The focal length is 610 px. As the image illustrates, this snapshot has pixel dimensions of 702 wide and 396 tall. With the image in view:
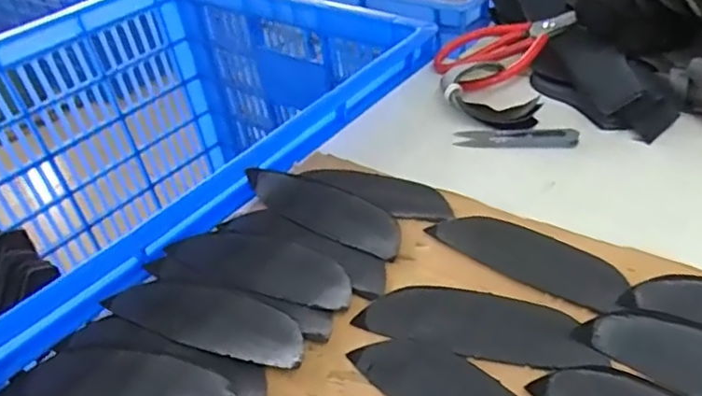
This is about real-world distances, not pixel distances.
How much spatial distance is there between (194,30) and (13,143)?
295 millimetres

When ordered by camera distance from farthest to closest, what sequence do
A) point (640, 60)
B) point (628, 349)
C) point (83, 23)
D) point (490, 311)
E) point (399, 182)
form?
point (83, 23)
point (640, 60)
point (399, 182)
point (490, 311)
point (628, 349)

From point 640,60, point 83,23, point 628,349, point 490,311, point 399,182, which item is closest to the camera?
point 628,349

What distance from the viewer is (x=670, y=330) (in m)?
0.336

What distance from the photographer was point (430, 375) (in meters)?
0.336

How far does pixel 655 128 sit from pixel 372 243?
264 mm

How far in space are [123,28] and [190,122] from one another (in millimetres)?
187

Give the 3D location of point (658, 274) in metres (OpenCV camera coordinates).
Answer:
(0.192, 0.047, 0.369)

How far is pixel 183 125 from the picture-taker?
3.316 ft

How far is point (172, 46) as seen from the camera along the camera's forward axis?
0.950m

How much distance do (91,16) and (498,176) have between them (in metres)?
0.627

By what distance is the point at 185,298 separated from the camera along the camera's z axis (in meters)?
0.407

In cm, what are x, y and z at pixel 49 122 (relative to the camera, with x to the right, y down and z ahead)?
(-40.0, -9.9, 84.8)

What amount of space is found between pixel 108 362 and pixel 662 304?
1.080ft

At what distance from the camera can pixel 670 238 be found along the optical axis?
16.54 inches

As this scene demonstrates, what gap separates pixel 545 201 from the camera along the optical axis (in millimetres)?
457

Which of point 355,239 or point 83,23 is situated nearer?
point 355,239

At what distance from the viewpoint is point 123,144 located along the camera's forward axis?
36.91 inches

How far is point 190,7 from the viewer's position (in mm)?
925

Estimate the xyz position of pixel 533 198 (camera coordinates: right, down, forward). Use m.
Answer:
(0.140, 0.000, 0.461)

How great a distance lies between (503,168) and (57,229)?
26.26 inches

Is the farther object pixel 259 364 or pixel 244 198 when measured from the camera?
pixel 244 198

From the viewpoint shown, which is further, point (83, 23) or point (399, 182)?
point (83, 23)
